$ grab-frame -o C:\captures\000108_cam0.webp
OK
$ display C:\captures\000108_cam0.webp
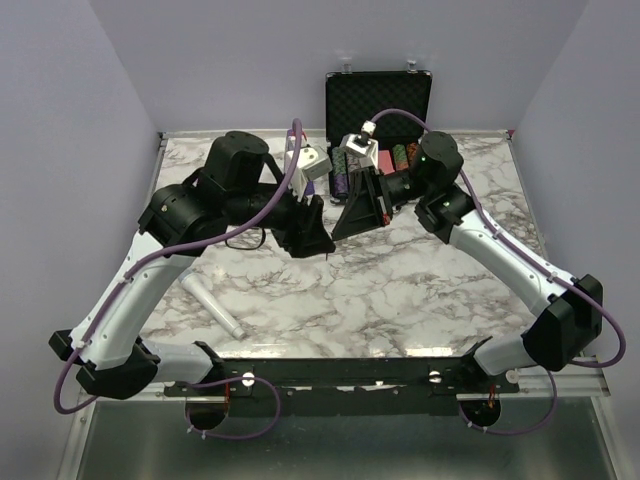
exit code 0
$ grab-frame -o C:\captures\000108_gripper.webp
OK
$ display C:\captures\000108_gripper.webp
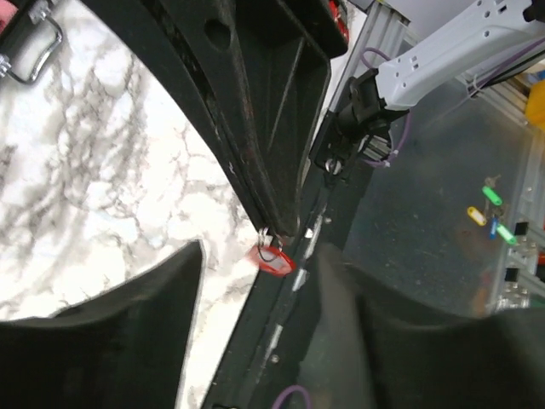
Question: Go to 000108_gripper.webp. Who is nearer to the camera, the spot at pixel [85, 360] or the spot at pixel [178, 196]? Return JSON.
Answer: {"answer": "spot at pixel [85, 360]"}

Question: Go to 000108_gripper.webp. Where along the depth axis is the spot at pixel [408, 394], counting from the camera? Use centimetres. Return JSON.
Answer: {"answer_cm": 5.7}

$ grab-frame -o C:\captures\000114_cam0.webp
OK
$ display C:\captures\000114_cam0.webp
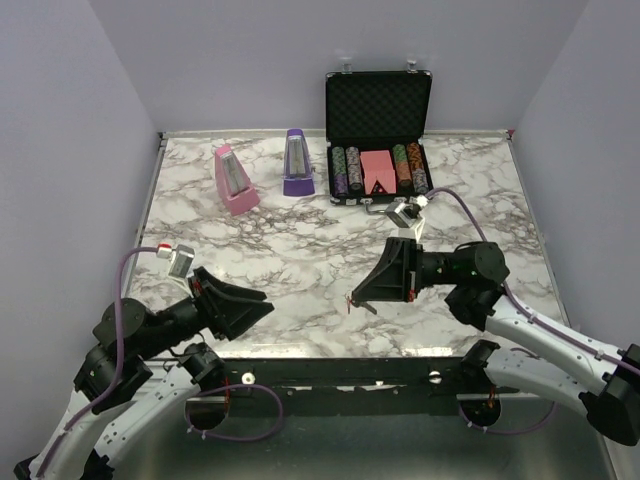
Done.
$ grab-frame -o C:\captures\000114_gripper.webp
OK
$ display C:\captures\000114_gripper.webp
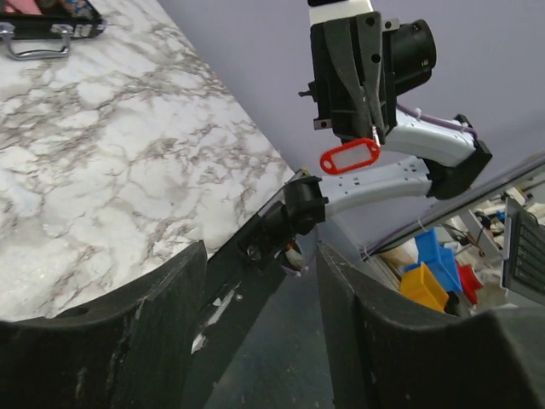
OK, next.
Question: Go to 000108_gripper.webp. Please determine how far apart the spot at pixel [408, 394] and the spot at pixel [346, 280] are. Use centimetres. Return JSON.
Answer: {"answer_cm": 4.3}

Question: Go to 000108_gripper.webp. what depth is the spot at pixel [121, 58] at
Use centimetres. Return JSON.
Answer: {"answer_cm": 50.4}

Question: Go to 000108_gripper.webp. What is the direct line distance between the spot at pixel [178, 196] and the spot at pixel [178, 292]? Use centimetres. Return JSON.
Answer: {"answer_cm": 41.3}

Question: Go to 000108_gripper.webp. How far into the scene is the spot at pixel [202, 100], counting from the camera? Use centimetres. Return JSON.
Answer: {"answer_cm": 11.6}

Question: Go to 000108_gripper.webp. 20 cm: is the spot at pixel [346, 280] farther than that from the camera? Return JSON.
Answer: {"answer": false}

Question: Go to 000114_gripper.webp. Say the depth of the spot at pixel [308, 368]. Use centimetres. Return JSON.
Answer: {"answer_cm": 57.8}

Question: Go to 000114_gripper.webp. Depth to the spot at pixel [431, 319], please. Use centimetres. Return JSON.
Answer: {"answer_cm": 6.6}

